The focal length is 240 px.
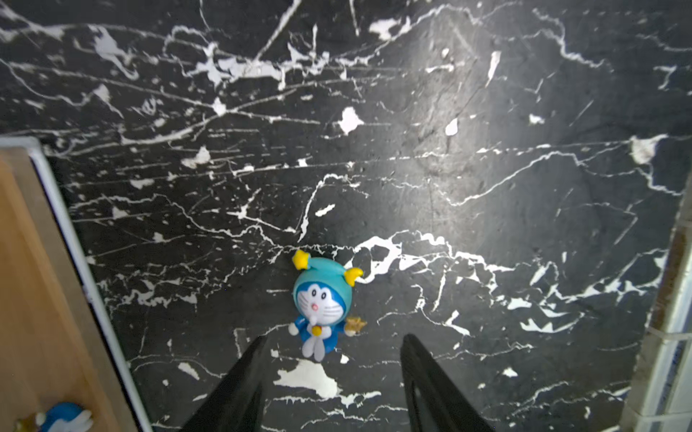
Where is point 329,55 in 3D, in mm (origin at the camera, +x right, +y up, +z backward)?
(-4, 66, -109)

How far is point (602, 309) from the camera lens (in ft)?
0.493

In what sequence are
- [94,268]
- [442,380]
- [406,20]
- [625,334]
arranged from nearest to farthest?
[442,380]
[406,20]
[94,268]
[625,334]

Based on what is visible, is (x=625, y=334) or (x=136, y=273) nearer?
(x=136, y=273)

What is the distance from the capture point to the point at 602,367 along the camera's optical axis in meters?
0.162

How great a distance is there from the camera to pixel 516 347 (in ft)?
0.506

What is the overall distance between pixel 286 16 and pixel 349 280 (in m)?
0.114

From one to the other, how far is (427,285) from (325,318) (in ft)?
0.210

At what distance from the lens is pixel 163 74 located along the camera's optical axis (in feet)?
0.355

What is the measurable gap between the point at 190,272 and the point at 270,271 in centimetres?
4.3

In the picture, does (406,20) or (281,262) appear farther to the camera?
(281,262)

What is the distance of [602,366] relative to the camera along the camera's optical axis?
0.529ft

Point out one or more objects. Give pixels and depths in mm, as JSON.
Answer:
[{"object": "teal-hooded blue-and-white toy", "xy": [322, 304], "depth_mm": 111}]

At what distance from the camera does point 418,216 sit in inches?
5.11

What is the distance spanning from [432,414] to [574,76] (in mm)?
151

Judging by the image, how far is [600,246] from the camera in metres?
0.139

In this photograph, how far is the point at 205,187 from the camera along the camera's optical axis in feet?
0.398

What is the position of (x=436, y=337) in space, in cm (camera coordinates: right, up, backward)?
(6.1, -7.3, -15.0)
